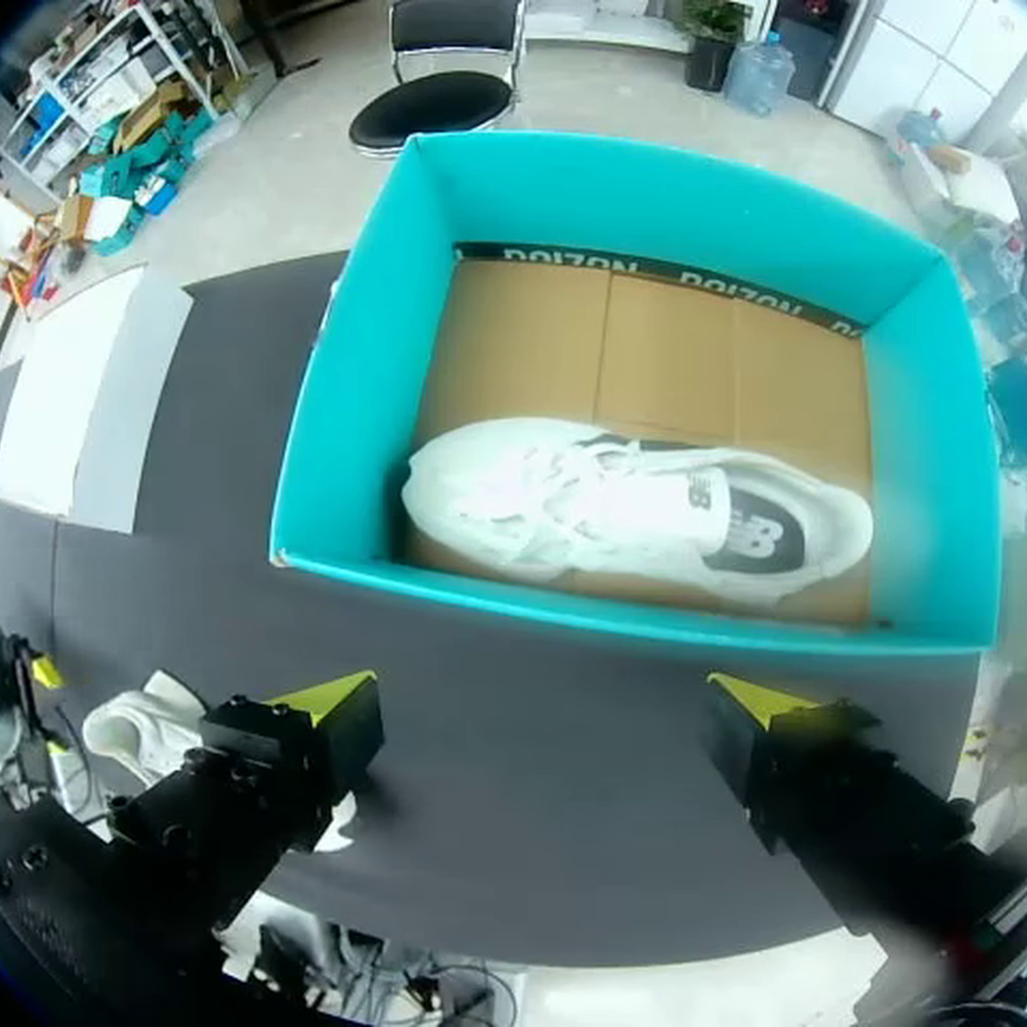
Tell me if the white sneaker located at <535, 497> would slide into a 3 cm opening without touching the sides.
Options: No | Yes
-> No
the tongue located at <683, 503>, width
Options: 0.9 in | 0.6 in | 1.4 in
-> 1.4 in
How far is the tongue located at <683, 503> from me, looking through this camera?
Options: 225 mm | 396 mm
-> 225 mm
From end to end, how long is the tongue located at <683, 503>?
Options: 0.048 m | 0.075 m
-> 0.075 m
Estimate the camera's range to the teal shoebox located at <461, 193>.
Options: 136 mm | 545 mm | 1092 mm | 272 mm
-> 272 mm
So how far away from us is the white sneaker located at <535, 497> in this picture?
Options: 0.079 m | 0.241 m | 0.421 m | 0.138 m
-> 0.241 m
